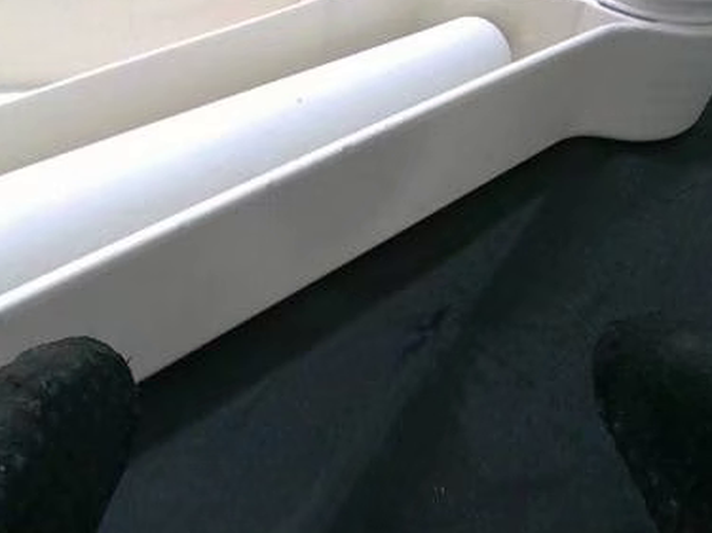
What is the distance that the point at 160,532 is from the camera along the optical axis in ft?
0.492

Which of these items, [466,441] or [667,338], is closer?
[667,338]

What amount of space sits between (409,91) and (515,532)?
11.9cm

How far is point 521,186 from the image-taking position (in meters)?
0.240

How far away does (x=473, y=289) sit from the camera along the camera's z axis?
0.672ft

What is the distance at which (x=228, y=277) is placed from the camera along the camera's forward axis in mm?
168

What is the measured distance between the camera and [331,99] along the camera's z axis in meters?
0.201

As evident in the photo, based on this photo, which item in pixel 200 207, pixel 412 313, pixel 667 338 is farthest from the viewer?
pixel 412 313

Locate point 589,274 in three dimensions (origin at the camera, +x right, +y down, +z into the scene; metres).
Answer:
(0.063, 0.002, 0.213)

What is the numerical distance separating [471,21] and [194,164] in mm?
111

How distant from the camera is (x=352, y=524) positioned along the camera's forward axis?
15.4 cm

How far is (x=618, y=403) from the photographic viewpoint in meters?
0.097

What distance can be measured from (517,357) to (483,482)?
0.037 m

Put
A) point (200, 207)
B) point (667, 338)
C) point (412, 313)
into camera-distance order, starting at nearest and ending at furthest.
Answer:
point (667, 338)
point (200, 207)
point (412, 313)

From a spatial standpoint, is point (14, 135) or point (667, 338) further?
point (14, 135)

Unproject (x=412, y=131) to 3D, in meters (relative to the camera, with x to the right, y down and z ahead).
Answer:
(0.013, -0.032, 0.184)

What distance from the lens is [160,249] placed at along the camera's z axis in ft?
0.474

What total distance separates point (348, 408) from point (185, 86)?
0.098m

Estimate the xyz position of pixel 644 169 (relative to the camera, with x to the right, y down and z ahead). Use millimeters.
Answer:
(91, -31, 251)

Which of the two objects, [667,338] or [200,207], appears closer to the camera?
[667,338]

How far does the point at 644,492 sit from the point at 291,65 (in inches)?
6.69

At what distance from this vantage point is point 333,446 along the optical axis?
0.166 metres

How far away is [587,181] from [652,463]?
6.57 inches
